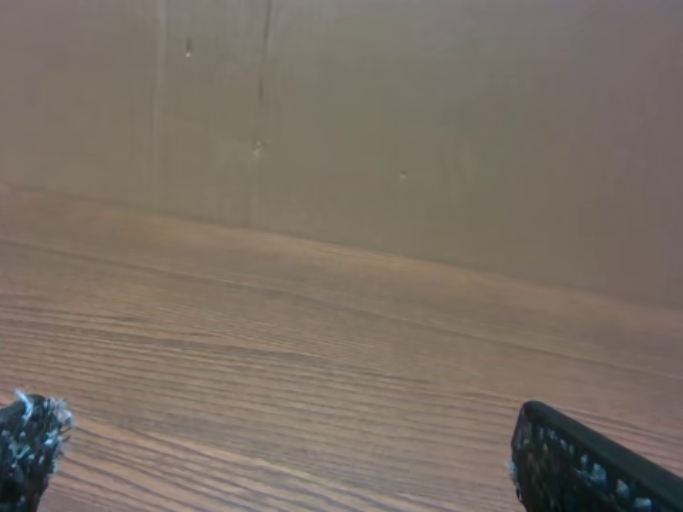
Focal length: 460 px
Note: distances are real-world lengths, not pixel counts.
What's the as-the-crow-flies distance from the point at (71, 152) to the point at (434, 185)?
51.5 cm
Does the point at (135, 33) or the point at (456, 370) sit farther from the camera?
the point at (135, 33)
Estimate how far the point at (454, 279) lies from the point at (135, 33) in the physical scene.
51.5 cm
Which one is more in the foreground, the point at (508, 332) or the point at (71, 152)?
the point at (508, 332)
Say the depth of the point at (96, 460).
27.8 cm
